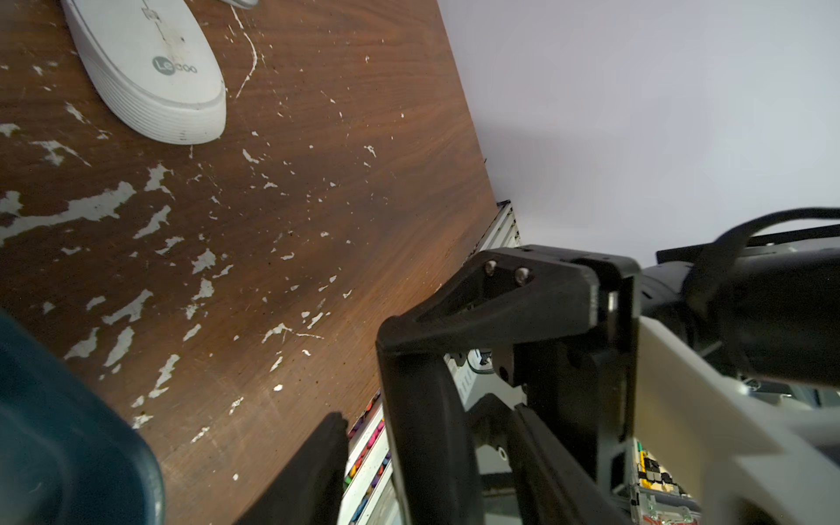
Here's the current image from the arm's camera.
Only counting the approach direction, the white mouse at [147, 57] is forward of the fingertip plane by 116 millimeters.
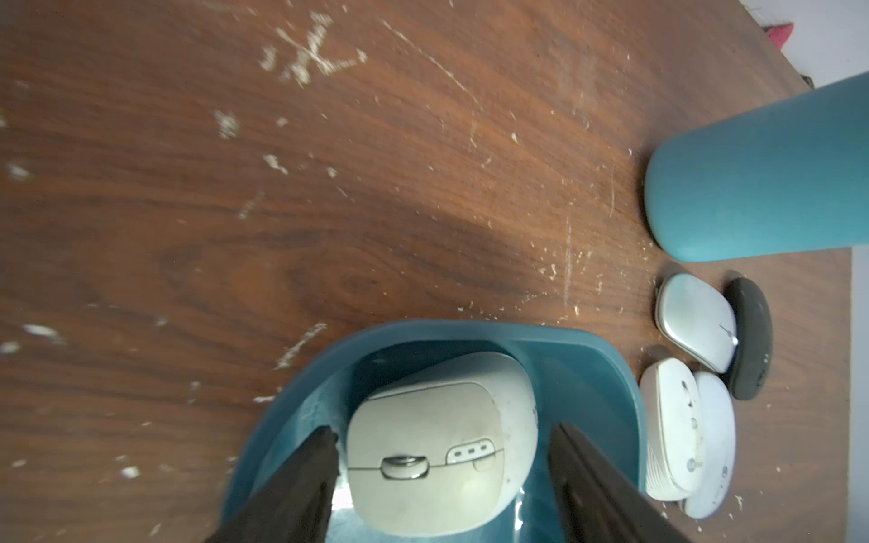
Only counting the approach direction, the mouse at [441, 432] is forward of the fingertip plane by 17 millimeters.
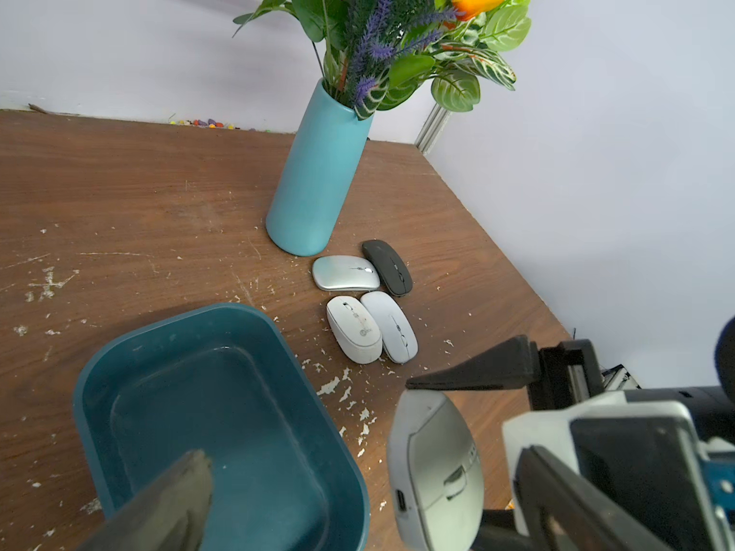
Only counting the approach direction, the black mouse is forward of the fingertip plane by 432 millimeters.
